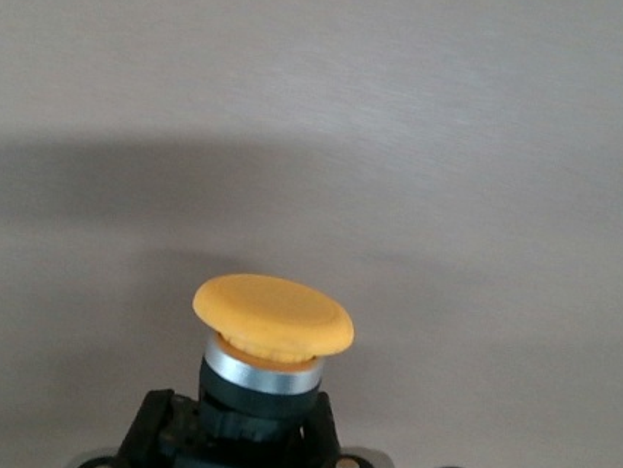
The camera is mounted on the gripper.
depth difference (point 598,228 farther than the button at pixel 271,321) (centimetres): 7.7
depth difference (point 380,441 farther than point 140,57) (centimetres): 2.7
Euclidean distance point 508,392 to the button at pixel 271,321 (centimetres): 12.3
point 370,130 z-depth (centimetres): 19.3
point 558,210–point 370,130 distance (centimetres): 7.2
